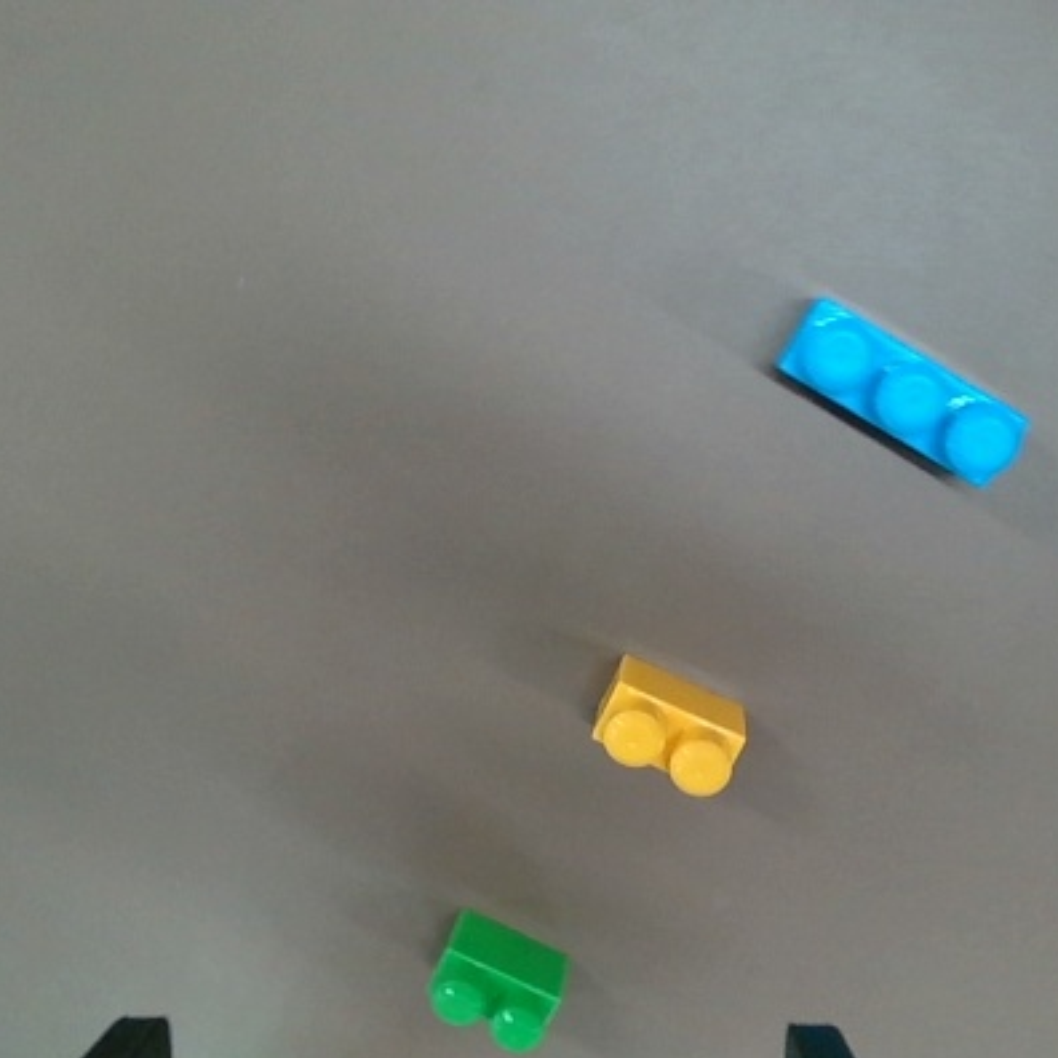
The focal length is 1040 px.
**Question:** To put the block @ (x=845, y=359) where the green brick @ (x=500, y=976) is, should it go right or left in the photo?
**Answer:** left

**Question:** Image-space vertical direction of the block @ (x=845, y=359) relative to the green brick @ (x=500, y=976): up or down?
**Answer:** up

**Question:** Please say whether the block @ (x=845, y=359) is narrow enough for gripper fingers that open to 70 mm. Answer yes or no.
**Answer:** Yes

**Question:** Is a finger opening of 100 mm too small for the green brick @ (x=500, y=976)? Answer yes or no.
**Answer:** No

